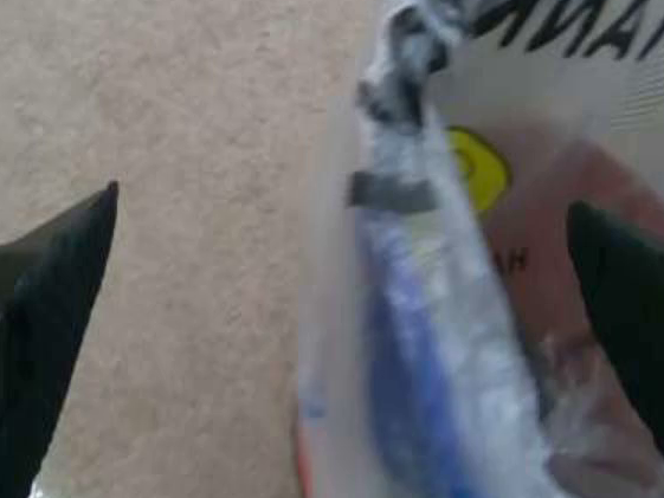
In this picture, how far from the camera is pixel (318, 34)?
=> Approx. 17.7 in
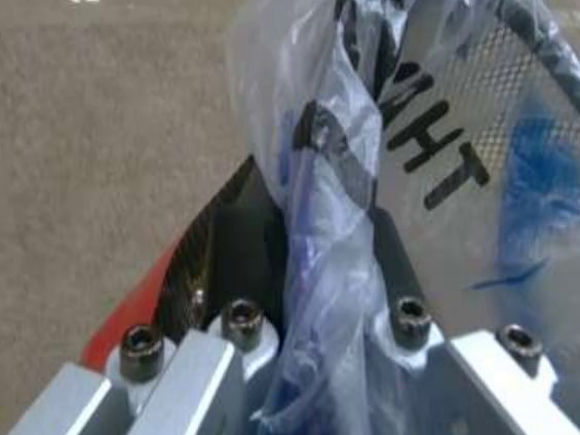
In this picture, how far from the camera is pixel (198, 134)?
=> Approx. 21.7 in
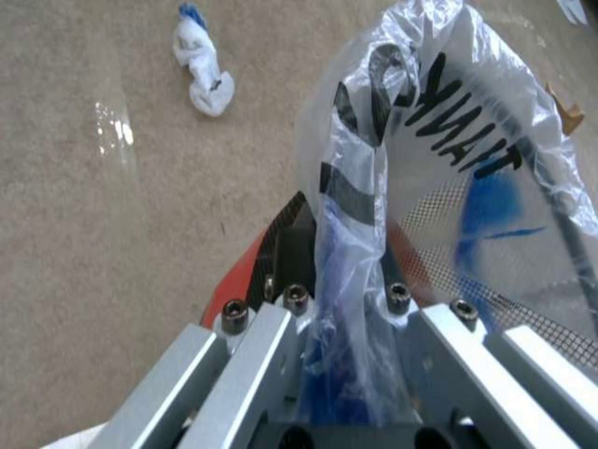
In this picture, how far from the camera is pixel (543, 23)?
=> Approx. 57.2 in
